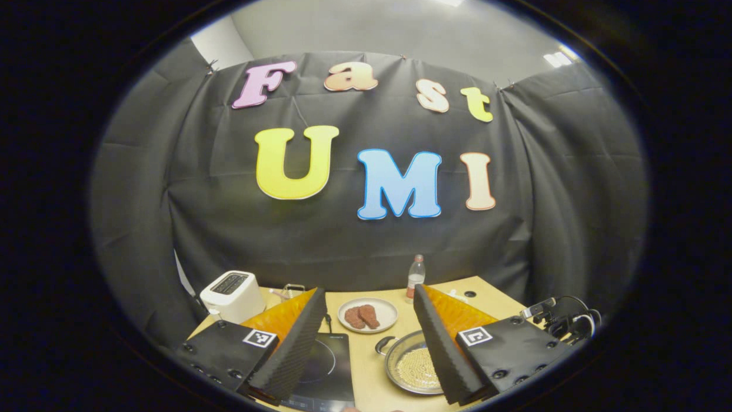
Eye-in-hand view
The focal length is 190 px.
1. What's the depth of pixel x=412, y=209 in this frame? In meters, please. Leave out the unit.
0.751
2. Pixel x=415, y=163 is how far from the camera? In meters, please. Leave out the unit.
0.739
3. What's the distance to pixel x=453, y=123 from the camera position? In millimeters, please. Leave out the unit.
788
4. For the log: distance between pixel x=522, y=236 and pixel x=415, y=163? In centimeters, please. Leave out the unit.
85.9
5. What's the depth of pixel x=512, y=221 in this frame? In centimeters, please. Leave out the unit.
82.4
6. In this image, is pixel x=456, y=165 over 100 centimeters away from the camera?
No.
